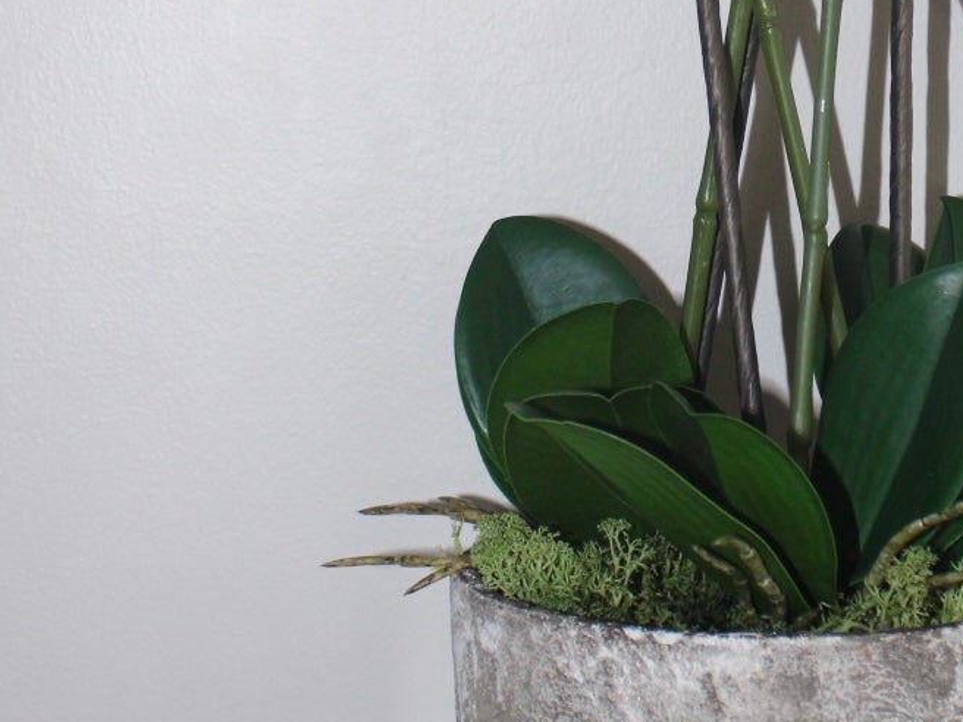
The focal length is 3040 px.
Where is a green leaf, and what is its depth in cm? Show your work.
Location: (905, 405)
Edges: (846, 574), (962, 261)
Span in the image = √((962 − 846)² + (574 − 261)²) = 334 px
Real span ≈ 11.3 cm
Depth = focal length × real span / span in the image = 3040 × 11.3 / 334 = 102.9 cm
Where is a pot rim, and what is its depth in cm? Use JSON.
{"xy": [877, 639], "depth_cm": 99.8}
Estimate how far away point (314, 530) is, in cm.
121.1
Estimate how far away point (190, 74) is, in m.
1.20
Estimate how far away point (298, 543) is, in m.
1.21
